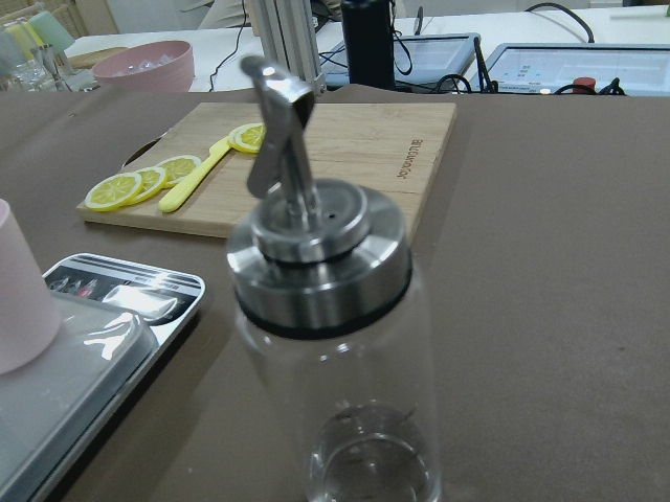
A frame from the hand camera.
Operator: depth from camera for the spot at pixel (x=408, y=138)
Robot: ~47.5 cm.
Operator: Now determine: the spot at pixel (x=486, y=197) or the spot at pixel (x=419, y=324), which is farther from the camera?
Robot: The spot at pixel (x=486, y=197).
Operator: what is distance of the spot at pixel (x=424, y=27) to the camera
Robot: ~111.0 cm.
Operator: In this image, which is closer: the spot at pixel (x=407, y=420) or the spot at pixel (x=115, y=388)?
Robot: The spot at pixel (x=407, y=420).
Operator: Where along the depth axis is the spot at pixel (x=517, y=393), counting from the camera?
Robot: ~26.6 cm.
